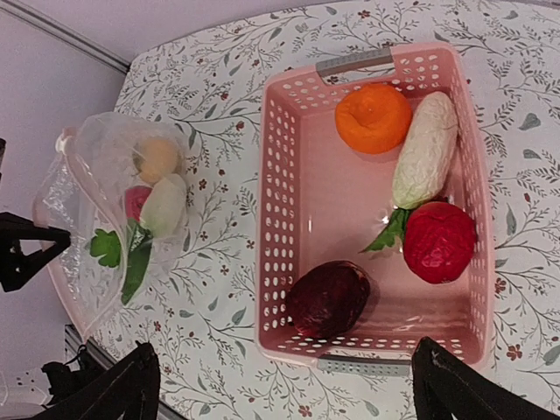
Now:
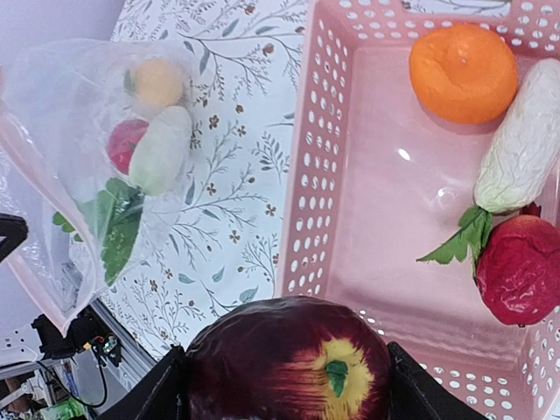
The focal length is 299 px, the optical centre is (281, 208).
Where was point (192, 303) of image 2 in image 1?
[192, 334]
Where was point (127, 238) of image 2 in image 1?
[140, 267]
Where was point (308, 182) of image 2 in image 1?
[271, 208]
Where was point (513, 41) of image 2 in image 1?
[408, 88]
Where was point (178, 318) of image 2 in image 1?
[180, 351]
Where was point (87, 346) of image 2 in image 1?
hidden
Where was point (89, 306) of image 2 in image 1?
[94, 359]
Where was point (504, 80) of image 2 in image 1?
[395, 115]
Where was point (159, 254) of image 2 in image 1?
[162, 297]
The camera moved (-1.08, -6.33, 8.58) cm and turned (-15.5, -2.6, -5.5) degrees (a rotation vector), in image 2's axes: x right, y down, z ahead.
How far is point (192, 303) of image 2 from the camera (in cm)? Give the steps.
Match in image 1: (192, 334)
Lens distortion: too large to triangulate
Depth ≈ 36.1 cm
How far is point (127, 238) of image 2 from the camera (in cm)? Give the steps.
Match in image 1: (140, 267)
Lens distortion: too large to triangulate
Depth ≈ 25.1 cm
